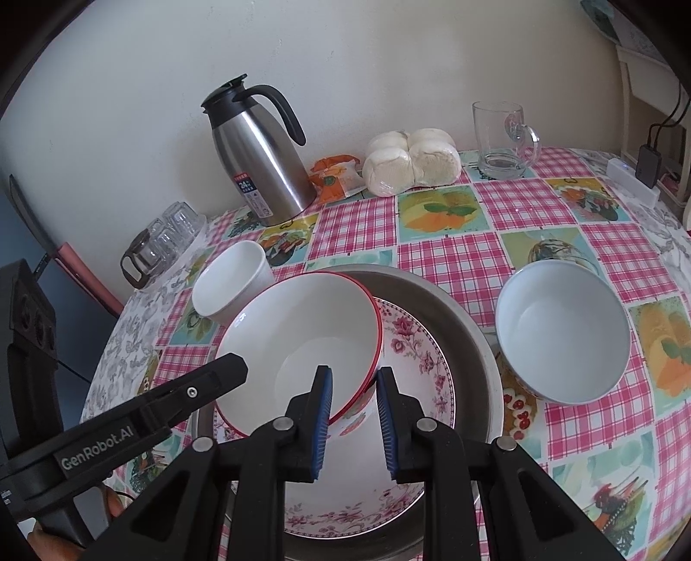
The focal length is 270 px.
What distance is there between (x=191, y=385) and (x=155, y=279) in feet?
1.96

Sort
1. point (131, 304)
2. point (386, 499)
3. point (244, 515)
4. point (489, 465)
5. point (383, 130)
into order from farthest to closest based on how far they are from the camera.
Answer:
point (131, 304), point (383, 130), point (386, 499), point (489, 465), point (244, 515)

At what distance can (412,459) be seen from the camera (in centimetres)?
6.8

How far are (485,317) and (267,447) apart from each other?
21.2 cm

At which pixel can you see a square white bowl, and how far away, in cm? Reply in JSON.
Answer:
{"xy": [233, 280], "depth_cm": 34.9}

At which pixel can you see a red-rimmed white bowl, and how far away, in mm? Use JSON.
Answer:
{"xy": [297, 340], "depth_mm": 191}

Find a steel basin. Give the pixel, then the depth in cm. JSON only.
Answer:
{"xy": [470, 328], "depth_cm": 15.5}

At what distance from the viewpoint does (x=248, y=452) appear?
0.06 meters

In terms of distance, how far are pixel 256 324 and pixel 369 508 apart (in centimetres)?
14.4

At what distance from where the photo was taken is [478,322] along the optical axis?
8.56 inches

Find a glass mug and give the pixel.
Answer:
[503, 140]

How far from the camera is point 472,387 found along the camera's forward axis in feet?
0.45

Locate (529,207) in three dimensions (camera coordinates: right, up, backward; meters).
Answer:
(0.231, 0.125, -0.270)

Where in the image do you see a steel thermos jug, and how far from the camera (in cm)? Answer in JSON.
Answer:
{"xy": [259, 164], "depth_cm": 36.5}

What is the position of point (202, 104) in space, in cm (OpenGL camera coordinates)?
(-23.9, 32.1, -28.5)

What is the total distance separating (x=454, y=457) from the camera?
0.202ft

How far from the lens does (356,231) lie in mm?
351

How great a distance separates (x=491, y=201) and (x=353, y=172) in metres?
0.22

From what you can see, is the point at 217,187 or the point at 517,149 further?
the point at 217,187

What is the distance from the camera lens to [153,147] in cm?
46.7

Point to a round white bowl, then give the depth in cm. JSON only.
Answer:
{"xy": [561, 332], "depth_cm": 15.8}

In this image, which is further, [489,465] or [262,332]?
[262,332]

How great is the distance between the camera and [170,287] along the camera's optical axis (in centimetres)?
48.3
